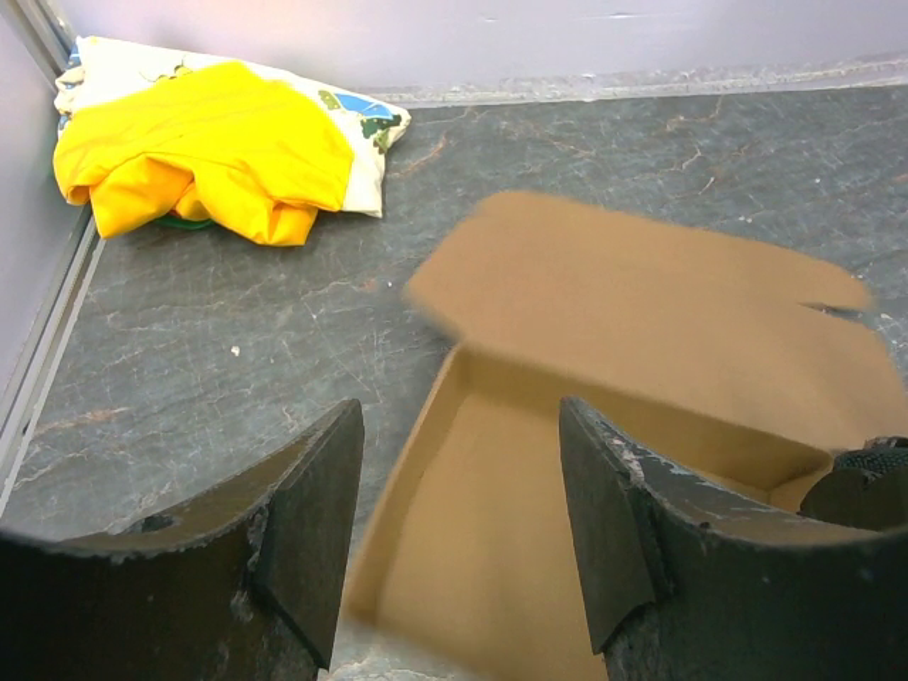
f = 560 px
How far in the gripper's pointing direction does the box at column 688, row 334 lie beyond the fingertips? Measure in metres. 0.184 metres.
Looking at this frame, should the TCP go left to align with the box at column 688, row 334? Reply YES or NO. NO.
